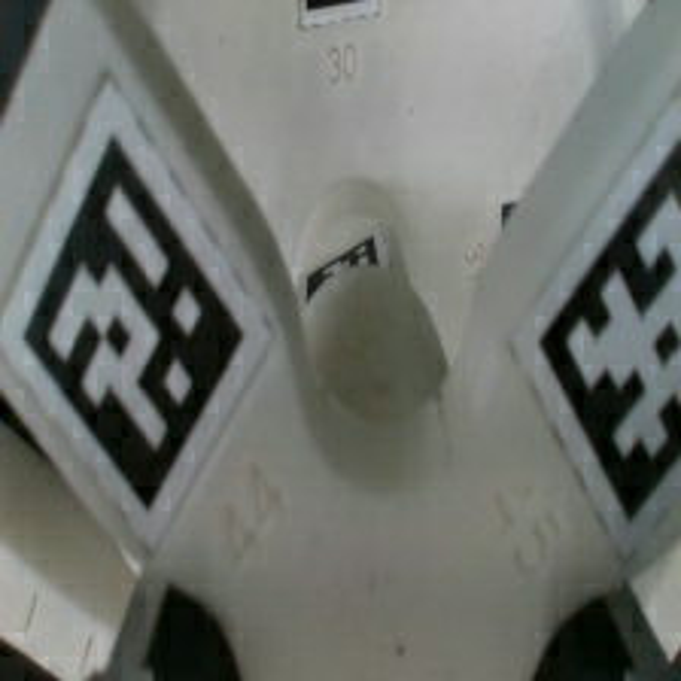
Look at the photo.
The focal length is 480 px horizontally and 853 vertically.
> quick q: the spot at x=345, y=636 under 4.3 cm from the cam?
nope
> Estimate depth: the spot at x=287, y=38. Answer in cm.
16.1 cm
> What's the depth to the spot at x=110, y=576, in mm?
184 mm
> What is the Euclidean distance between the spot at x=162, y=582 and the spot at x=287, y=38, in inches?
4.8 in
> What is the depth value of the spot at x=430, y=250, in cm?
17.3 cm
